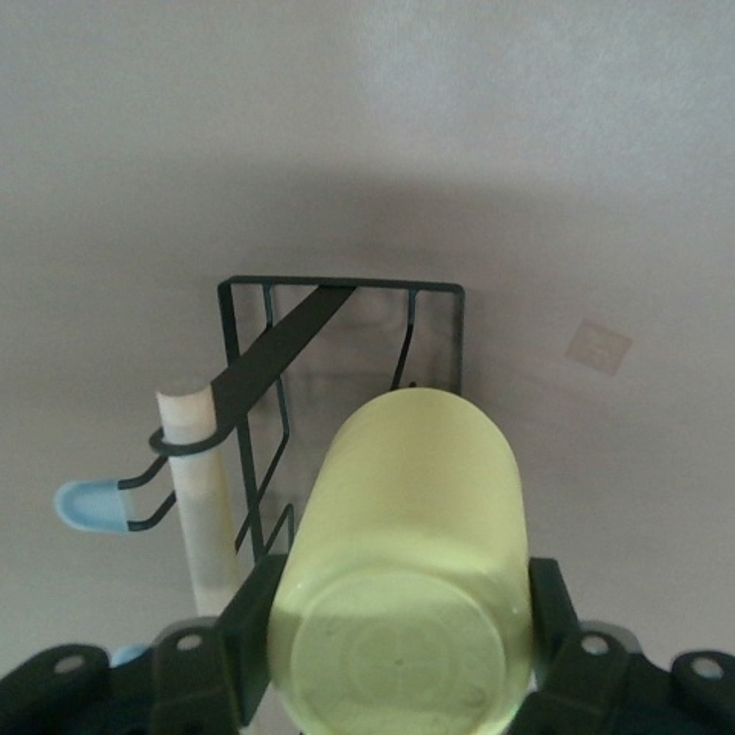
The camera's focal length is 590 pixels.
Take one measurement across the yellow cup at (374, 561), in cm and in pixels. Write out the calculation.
Actual size ~ 5.5 cm
Opposite edges: (288, 561), (525, 561)
Size in the image = 525 - 288 = 237 px
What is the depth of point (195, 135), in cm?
29.4
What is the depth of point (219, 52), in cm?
27.8
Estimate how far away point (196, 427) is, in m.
0.151
